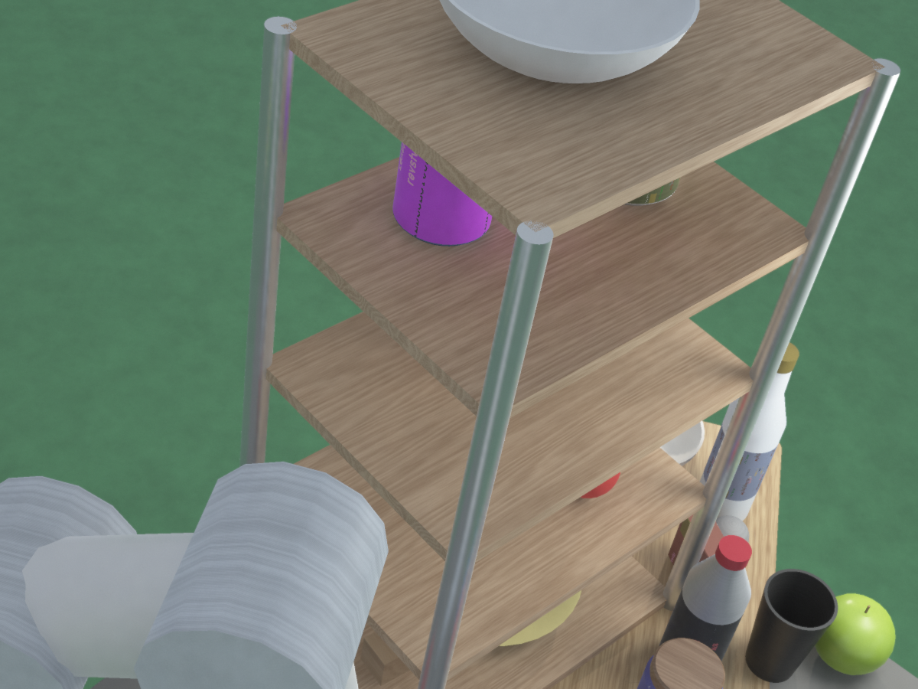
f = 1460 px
Prompt: Could you check if the bottle near x=713, y=597 is closer to the camera than 1.9 m? True or false?
Response: true

Prompt: Work out how far the cup near x=783, y=638 is from the camera's viewpoint. (Unit: m) Tell me briefly.
Response: Estimated at 1.36 m.

Prompt: Which is nearer to us in this shot, the surface at x=561, y=422 or the surface at x=351, y=311? Answer in a sentence.
Response: That's the surface at x=561, y=422.

Prompt: How much distance separates the camera from the surface at x=870, y=50 in m? Answer in a sentence.
Response: I'd say 3.82 m.

